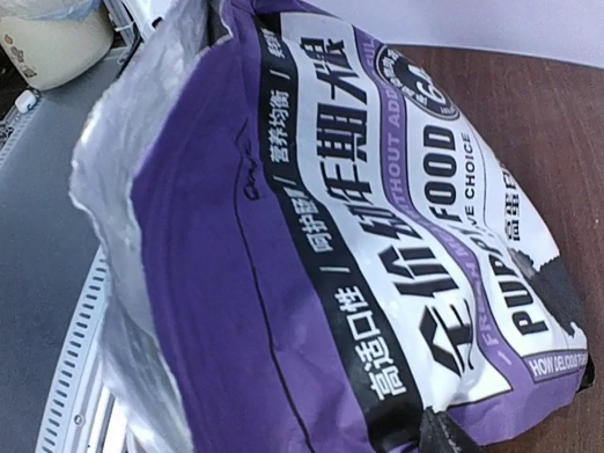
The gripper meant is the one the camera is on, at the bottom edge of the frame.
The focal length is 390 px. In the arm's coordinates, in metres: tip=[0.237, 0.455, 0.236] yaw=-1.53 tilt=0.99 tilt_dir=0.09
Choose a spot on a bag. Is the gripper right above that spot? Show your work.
Bag: at (353, 272)
Going straight down, the gripper lands at: (328, 434)
Error right in the picture: about 0.008 m
Error up in the picture: about 0.049 m
Picture right, in the arm's axes = (cos(yaw), sin(yaw)) = (cos(-1.53), sin(-1.53)) = (0.041, -0.999)
Picture up, in the arm's axes = (-sin(yaw), cos(yaw)) = (0.999, 0.041)
Move = error right * picture right + error up * picture up = 0.008 * (0.041, -0.999) + 0.049 * (0.999, 0.041) = (0.049, -0.006) m
Goal = tip + move = (0.237, 0.455) + (0.049, -0.006) = (0.286, 0.449) m
Distance to move = sqrt(0.049^2 + (-0.006)^2) = 0.049 m
Lined up (within 0.02 m)? 0.049 >= 0.02, so no
